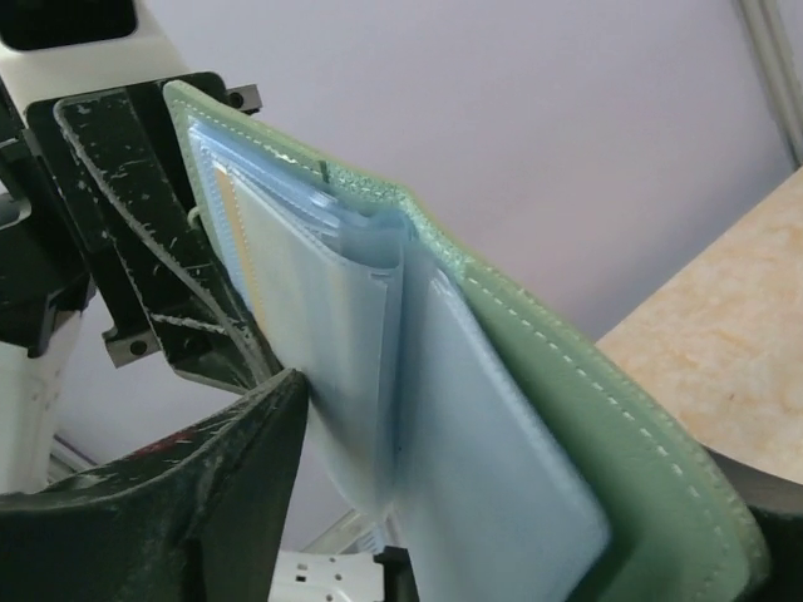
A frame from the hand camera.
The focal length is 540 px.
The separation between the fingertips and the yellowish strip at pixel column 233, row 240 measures 6 cm.
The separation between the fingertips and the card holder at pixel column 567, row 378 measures 8 cm.
